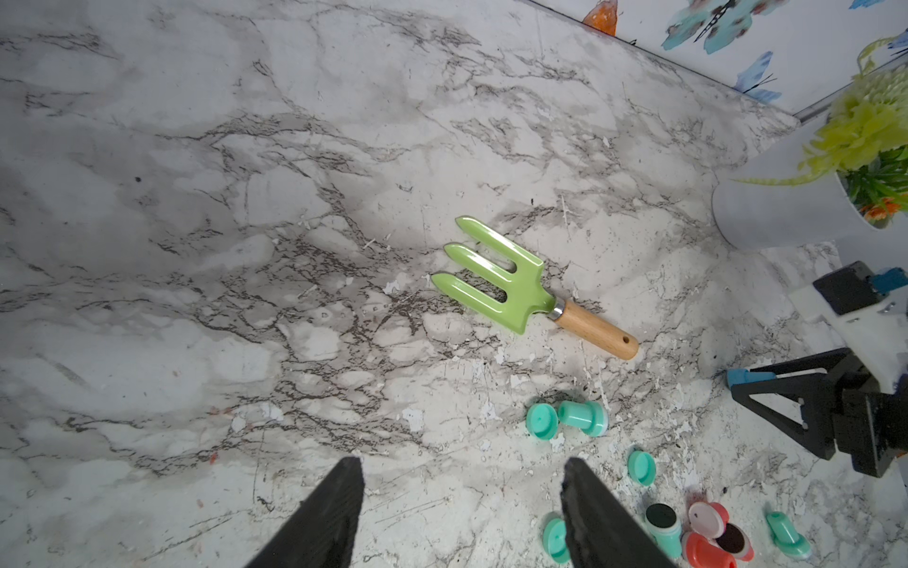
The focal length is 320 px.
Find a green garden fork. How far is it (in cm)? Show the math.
Position in the image: (528, 300)
Endpoints: (445, 247), (627, 359)
Size in pixels = sqrt((627 - 445)^2 + (359 - 247)^2) = 214 px
Real size ≈ 18.8 cm
Depth = focal length * real size / size in pixels = 320 * 18.8 / 214 = 28.1 cm
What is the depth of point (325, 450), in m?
0.203
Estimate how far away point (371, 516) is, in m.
0.206
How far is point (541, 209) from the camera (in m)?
0.308
